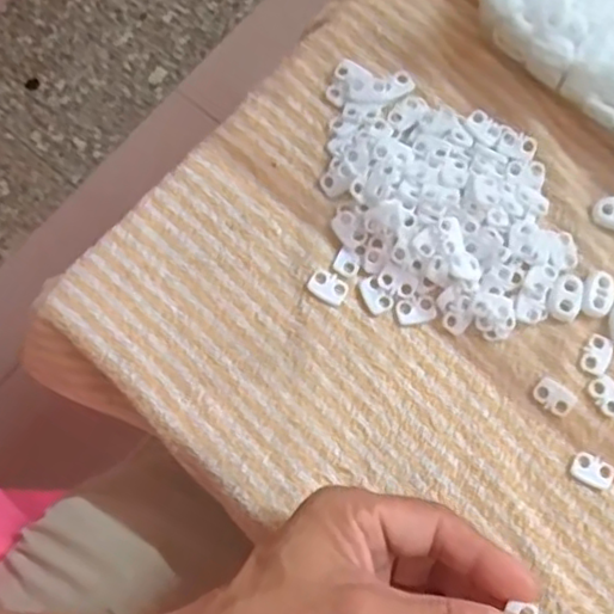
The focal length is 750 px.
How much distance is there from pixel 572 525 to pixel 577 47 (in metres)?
0.216

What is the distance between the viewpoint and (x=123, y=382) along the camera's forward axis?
34.4 centimetres

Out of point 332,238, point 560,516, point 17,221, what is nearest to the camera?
point 560,516

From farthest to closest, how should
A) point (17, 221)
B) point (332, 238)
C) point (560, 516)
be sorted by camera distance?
point (17, 221)
point (332, 238)
point (560, 516)

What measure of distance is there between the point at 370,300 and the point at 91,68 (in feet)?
2.441

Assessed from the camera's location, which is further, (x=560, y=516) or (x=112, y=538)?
(x=112, y=538)

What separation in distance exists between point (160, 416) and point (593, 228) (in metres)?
0.223

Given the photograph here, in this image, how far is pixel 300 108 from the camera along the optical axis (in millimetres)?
379

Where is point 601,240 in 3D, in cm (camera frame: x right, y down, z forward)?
(14.2, -3.2, 35.7)

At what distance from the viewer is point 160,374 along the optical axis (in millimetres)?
345

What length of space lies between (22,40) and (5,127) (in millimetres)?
118

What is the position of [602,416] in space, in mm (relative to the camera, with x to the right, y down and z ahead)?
(134, 50, 333)

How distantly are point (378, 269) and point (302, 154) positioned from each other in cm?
7.1

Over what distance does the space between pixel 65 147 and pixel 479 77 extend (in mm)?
676

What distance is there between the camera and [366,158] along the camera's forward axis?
14.20 inches

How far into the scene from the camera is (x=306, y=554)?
263mm

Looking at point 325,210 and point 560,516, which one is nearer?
point 560,516

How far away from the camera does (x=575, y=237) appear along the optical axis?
13.98 inches

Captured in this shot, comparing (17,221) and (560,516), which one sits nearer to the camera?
(560,516)

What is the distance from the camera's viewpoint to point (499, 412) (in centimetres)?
33.6

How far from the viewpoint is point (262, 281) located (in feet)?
1.166

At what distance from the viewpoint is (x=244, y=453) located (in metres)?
0.335

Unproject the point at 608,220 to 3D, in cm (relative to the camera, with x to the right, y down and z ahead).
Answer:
(14.4, -4.1, 35.4)
